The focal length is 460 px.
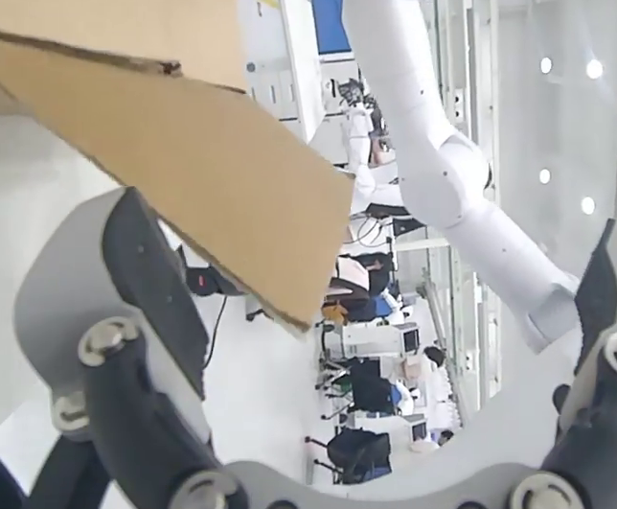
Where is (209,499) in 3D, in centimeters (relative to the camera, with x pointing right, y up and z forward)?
(-1.3, -3.2, 6.6)

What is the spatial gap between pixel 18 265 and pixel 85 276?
318 mm

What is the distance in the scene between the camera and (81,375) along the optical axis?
0.290ft

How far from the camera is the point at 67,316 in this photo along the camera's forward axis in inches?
3.59

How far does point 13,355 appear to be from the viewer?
14.01 inches

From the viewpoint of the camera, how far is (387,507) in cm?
6.4

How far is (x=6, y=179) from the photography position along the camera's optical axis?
0.351 meters

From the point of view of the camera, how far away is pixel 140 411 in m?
0.079

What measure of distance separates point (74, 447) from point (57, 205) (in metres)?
0.369

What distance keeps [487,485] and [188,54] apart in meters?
0.293

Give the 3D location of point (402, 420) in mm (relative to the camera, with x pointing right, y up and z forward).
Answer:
(1103, -1926, 5428)

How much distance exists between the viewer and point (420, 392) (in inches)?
216.59

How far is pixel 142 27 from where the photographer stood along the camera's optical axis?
209 millimetres

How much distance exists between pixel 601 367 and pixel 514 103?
6.704 m

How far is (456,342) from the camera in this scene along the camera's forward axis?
6.013 meters

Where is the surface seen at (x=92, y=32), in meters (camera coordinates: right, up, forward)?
(-0.082, 0.083, 0.173)
